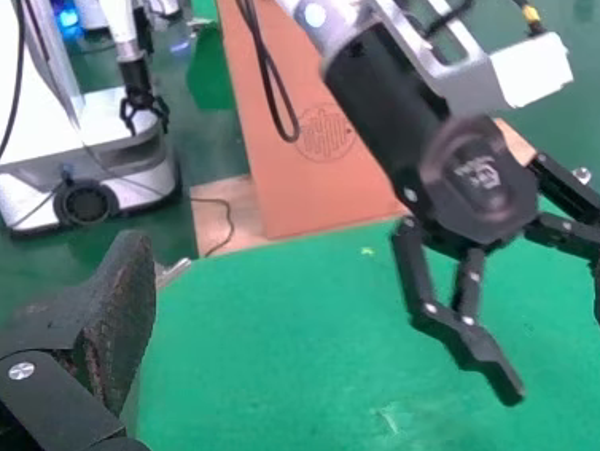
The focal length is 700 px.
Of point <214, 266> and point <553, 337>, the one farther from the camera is point <214, 266>.
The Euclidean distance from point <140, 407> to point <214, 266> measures 216 millimetres.
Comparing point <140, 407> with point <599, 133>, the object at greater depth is point <599, 133>.
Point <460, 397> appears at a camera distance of 647 millimetres.
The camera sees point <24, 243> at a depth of 1087 millimetres.
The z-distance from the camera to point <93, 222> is 1057 millimetres.
